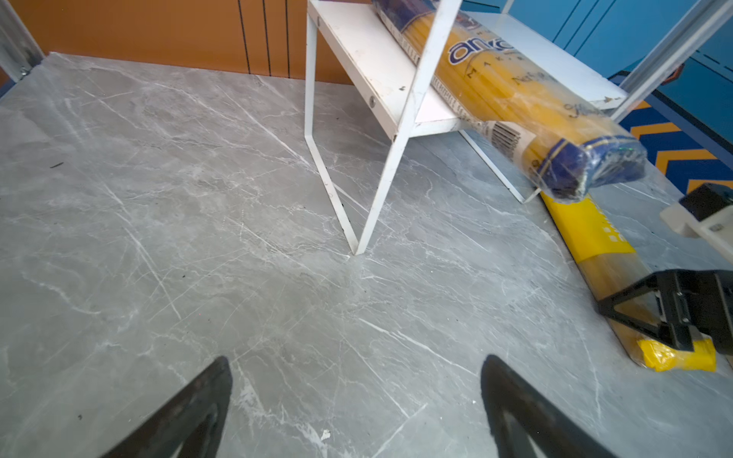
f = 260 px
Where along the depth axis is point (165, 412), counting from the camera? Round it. 0.07 m
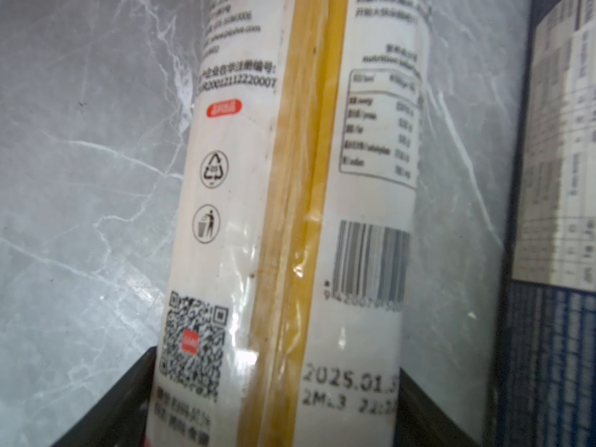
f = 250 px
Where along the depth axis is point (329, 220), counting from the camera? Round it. 0.07 m
